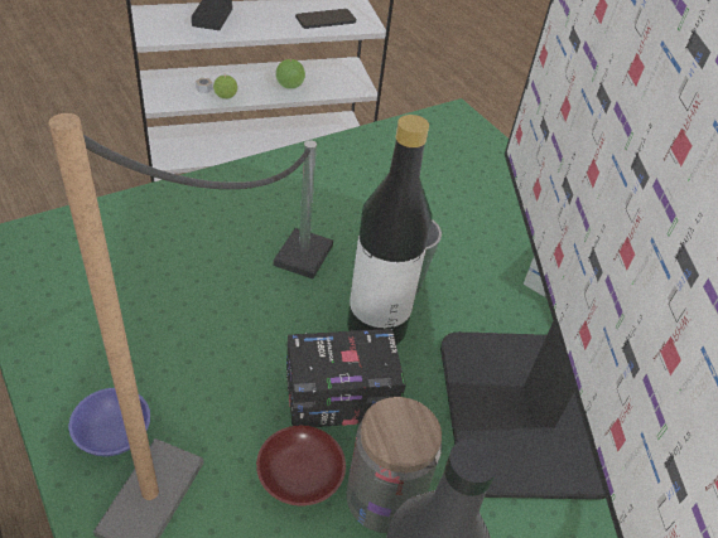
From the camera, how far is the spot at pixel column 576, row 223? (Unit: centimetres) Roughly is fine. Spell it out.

Seventy centimetres.

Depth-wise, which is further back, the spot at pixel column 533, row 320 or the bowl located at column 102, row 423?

The spot at pixel column 533, row 320.

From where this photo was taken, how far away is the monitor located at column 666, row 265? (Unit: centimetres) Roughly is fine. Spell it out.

Fifty-three centimetres.

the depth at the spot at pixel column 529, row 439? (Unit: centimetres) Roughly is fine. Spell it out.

Eighty-one centimetres.

